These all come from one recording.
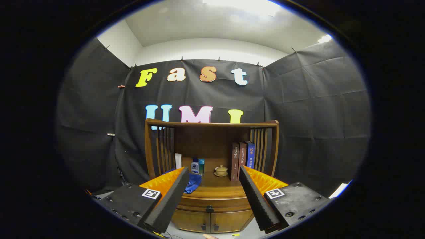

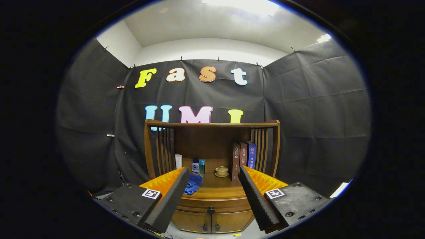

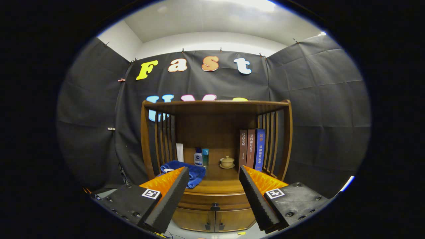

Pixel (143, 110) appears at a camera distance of 32.2 centimetres.
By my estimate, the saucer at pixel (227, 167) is 55.8 centimetres from the camera.
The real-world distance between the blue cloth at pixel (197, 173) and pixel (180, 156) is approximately 22.1 centimetres.
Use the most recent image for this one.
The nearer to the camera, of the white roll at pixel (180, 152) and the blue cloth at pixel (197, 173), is the blue cloth.
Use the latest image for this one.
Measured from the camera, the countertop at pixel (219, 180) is 42.3 centimetres away.
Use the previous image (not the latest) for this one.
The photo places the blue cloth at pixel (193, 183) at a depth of 42.2 centimetres.
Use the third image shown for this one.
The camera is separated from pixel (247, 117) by 65.3 centimetres.
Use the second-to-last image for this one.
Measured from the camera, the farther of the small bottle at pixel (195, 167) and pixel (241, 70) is pixel (241, 70).
